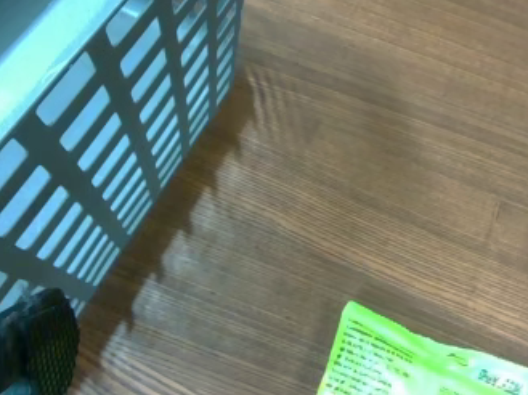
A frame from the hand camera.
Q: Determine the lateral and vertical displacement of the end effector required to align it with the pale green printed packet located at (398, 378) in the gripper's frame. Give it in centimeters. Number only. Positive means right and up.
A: [4, -22]
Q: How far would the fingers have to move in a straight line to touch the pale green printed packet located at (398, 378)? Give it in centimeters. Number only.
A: 28
